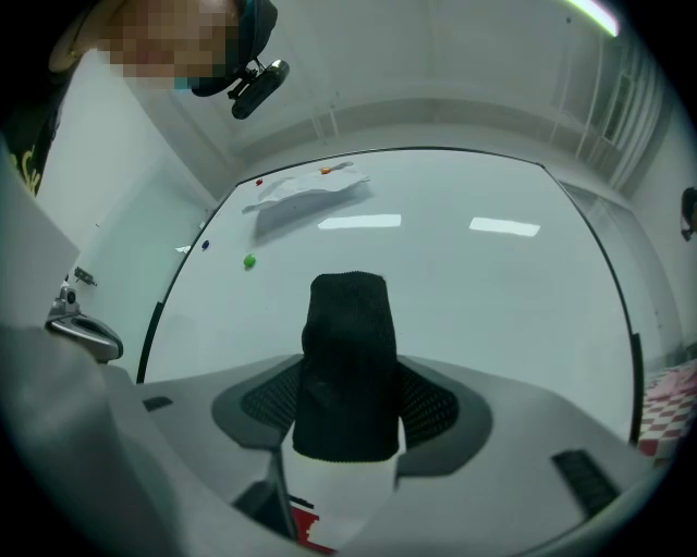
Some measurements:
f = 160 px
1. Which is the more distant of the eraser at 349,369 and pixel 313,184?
pixel 313,184
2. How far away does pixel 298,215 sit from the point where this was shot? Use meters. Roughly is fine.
0.35
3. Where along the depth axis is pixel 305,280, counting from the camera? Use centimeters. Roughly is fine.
27
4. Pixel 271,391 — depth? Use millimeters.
63
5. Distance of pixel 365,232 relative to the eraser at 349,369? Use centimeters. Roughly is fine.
24
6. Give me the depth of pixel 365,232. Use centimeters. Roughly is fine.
28
